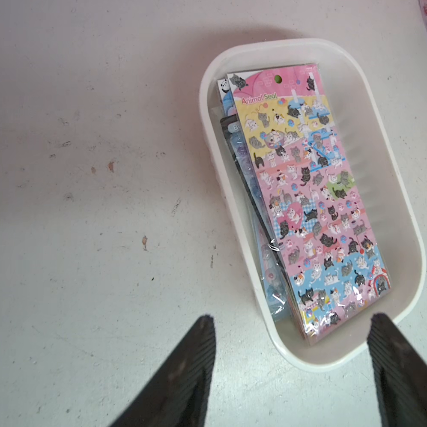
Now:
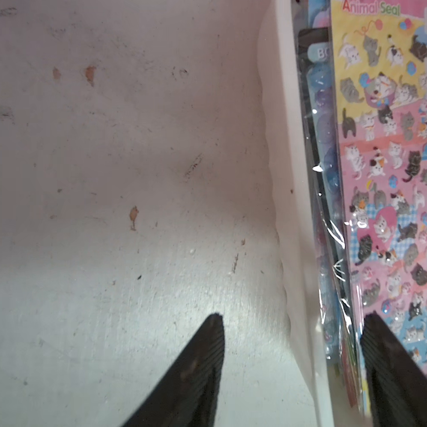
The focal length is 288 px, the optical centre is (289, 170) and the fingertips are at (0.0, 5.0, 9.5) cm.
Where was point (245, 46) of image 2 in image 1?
[195, 131]
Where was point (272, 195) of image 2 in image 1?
[228, 214]
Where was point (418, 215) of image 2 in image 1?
[316, 204]
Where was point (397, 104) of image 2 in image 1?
[286, 144]
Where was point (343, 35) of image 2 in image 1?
[245, 116]
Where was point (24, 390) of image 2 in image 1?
[92, 360]
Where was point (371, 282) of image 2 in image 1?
[292, 248]
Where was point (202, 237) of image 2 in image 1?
[188, 248]
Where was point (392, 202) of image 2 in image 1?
[296, 199]
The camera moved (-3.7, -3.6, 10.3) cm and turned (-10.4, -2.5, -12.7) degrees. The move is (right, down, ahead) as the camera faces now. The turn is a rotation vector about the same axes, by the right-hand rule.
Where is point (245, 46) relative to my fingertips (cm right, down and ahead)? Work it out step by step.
Same point in image 1: (195, 131)
Lens distortion: small, but non-square pixels can throw off triangulation
Depth by eye ≈ 15.5 cm
Right of the camera ≈ -2.4 cm
Down from the camera ≈ -6.2 cm
From the fingertips = (right, down, depth) − fingertips = (-2.4, -6.2, 15.5) − (0.0, 5.0, 9.5) = (-2.4, -11.2, 6.0) cm
Would closing now pinch that exact spot? no
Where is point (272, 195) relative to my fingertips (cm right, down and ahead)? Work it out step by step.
Same point in image 1: (228, 214)
Lens distortion: small, but non-square pixels can throw off triangulation
Depth by eye ≈ 16.5 cm
Right of the camera = (x − centre x) × depth ÷ focal length = (272 − 289) × 16.5 ÷ 288 = -1.0 cm
Down from the camera = (y − centre y) × depth ÷ focal length = (195 − 170) × 16.5 ÷ 288 = 1.4 cm
From the fingertips = (right, down, depth) − fingertips = (-1.0, 1.4, 16.5) − (0.0, 5.0, 9.5) = (-1.0, -3.6, 7.0) cm
Would closing now pinch that exact spot? no
